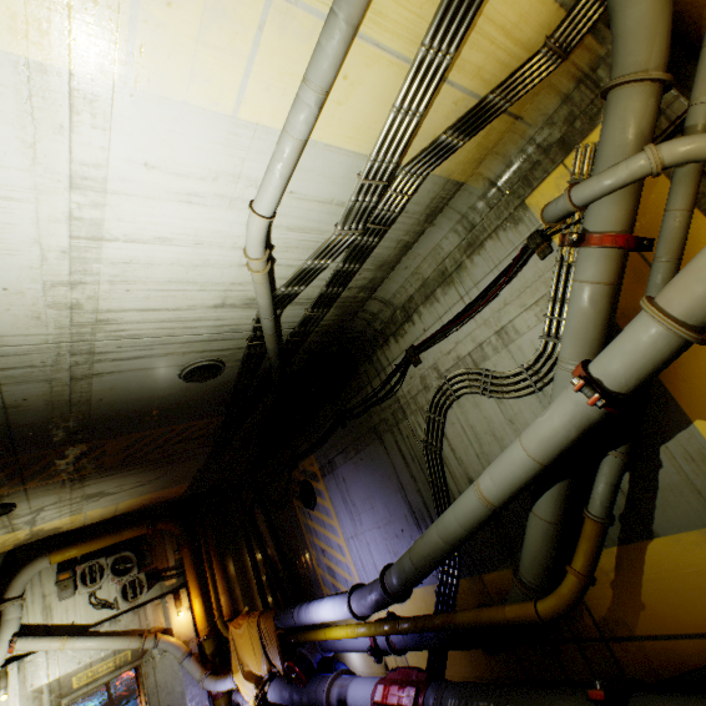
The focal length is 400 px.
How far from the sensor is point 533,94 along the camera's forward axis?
4.84m

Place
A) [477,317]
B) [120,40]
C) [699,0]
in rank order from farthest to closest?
[477,317]
[699,0]
[120,40]

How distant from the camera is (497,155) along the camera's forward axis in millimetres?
5534

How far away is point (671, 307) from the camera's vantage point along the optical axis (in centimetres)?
339

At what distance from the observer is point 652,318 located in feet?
11.5

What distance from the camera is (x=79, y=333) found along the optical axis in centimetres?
555

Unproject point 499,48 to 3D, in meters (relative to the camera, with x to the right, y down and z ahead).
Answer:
(1.56, -3.25, 4.11)

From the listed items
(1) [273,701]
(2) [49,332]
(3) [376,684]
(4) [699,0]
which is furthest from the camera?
(1) [273,701]

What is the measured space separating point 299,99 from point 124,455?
31.2ft

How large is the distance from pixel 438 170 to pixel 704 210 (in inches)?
120

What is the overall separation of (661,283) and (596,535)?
292 cm

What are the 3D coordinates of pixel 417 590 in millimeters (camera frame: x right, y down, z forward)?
(1319, 4807, 8165)

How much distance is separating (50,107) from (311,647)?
38.5ft

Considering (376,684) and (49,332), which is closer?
(49,332)

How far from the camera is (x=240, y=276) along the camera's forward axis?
5.77 metres

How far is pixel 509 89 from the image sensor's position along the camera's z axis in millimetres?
4504

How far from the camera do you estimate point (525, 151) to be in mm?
5423

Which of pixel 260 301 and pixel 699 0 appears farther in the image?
pixel 260 301

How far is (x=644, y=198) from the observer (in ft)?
14.6

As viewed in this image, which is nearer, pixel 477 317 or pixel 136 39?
pixel 136 39

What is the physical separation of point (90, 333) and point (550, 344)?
6348 millimetres

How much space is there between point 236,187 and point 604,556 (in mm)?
6496

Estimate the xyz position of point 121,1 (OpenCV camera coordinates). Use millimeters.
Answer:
(-1591, -2426, 2758)
